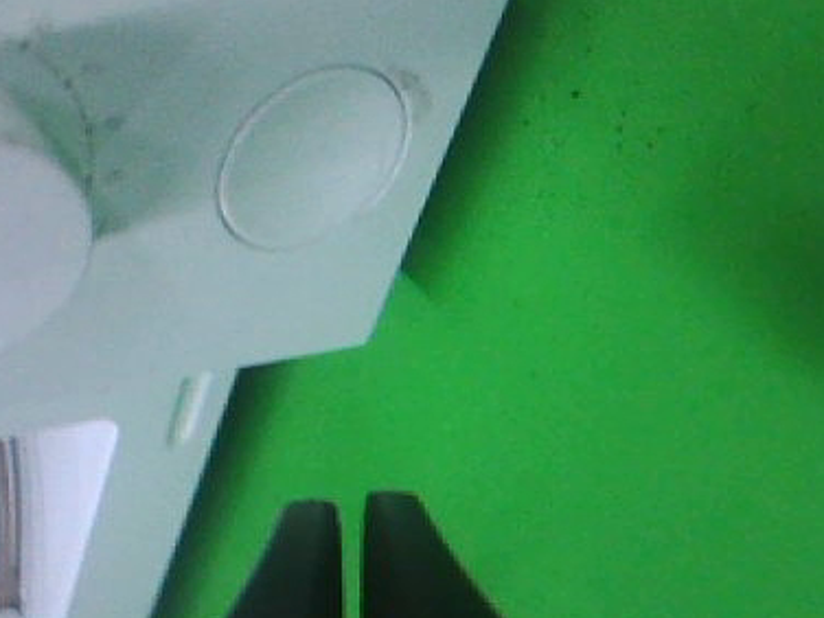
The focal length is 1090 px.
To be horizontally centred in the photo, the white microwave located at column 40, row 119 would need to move right.
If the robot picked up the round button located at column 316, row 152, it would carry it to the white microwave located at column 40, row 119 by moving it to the left in the frame.
